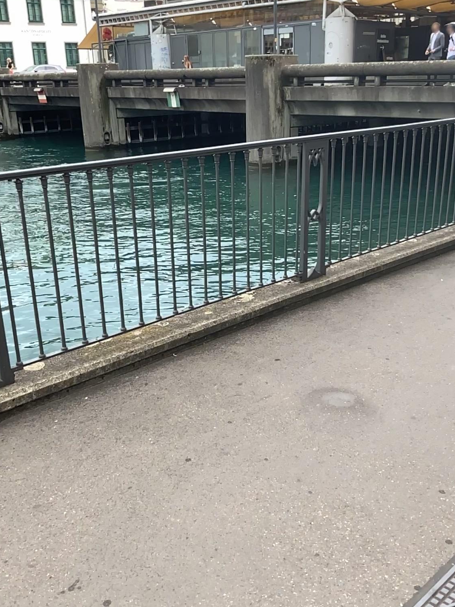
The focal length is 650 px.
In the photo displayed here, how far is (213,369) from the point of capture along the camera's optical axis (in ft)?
11.7

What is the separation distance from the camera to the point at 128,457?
2.76 meters

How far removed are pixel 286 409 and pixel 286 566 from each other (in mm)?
1079

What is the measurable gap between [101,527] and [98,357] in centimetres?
138

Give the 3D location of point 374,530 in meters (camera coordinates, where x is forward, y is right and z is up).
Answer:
(2.27, 0.52, -0.81)

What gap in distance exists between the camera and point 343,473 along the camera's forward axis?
2614 millimetres

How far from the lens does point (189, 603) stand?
6.48 ft

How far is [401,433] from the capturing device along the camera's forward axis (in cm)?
289

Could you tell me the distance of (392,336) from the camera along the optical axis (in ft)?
13.1

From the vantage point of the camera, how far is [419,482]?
2.53 meters

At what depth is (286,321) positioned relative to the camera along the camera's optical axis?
4265 millimetres

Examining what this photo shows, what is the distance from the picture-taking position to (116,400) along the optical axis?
3264mm

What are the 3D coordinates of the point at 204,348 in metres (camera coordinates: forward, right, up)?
(3.86, -0.14, -0.27)

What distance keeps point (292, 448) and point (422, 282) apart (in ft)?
8.48

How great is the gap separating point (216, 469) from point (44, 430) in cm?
88

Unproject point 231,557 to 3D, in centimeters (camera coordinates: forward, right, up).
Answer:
(216, 1, -86)
